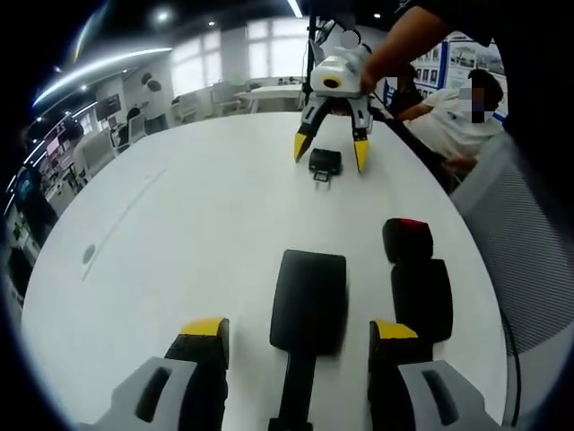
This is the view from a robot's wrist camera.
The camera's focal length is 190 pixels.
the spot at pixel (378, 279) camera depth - 16 centimeters
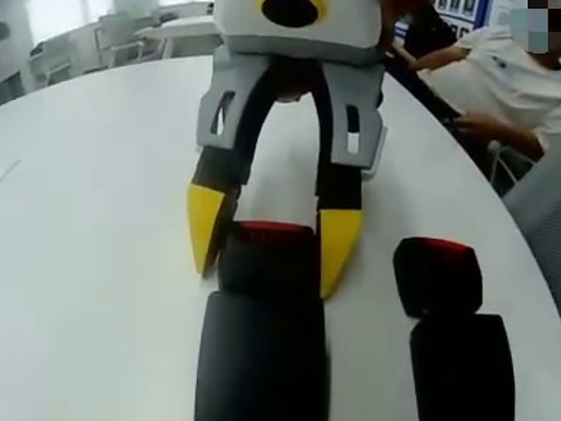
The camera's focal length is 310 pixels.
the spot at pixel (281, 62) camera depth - 17 centimeters
